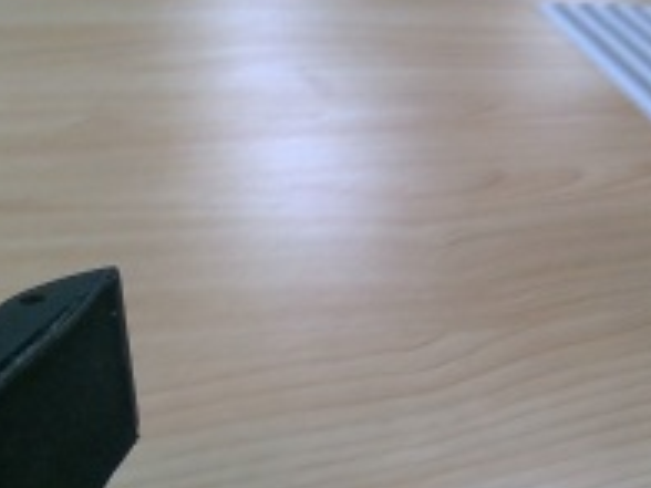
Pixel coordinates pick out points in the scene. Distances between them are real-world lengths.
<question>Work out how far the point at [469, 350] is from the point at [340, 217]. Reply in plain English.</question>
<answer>roughly 83 mm</answer>
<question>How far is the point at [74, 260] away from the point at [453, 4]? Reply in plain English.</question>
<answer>That's roughly 330 mm.</answer>
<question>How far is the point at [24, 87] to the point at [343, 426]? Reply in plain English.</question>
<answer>Roughly 235 mm in a straight line.</answer>
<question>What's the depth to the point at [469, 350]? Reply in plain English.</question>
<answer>About 248 mm from the camera.</answer>
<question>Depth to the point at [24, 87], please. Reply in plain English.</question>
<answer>I'd estimate 356 mm.</answer>
